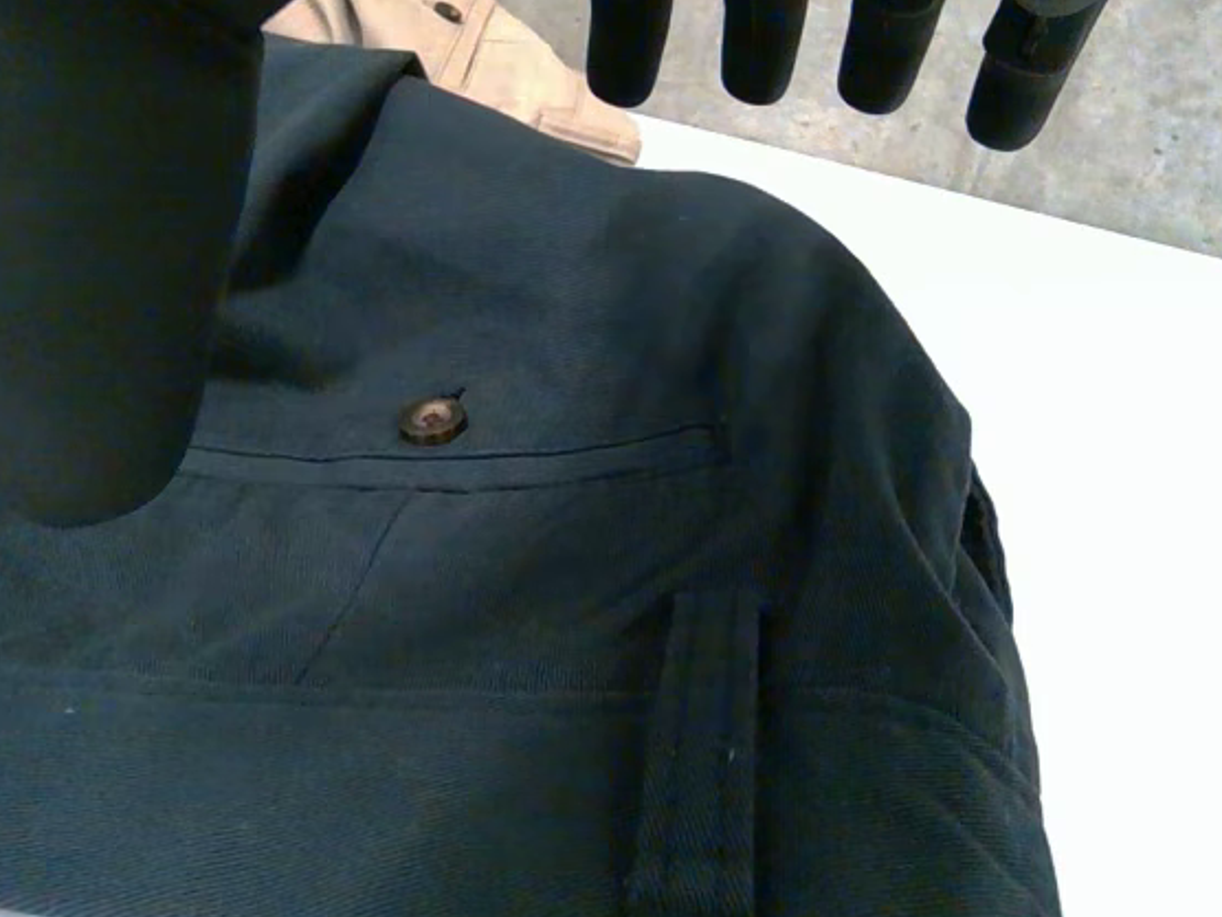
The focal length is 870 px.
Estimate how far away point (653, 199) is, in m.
0.226
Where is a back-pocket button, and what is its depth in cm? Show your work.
Position in the image: (431, 418)
Edges: (401, 433), (464, 412)
Size in pixels = √((464 − 401)² + (433 − 412)²) = 66 px
True size ≈ 1.5 cm
Depth = focal length × true size / size in pixels = 870 × 1.5 / 66 = 19.8 cm
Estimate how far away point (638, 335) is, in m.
0.203
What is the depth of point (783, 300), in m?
0.191
